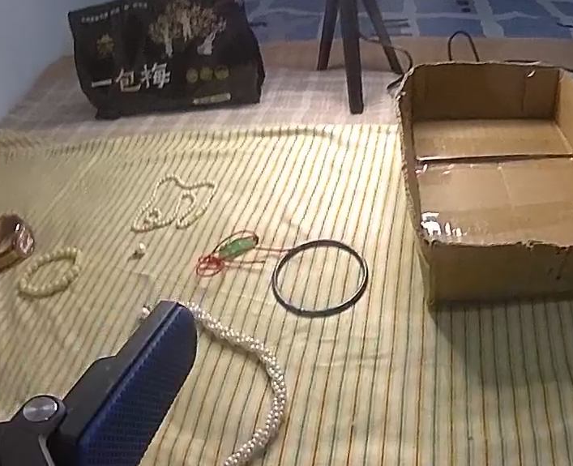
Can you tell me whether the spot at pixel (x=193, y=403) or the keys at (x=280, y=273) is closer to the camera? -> I can't see the keys here.
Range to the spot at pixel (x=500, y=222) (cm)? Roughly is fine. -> Around 37 centimetres
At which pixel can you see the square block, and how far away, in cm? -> This image doesn't seem to have a square block in it.
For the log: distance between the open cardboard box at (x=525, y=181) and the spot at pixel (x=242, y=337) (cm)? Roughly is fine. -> Around 27 centimetres
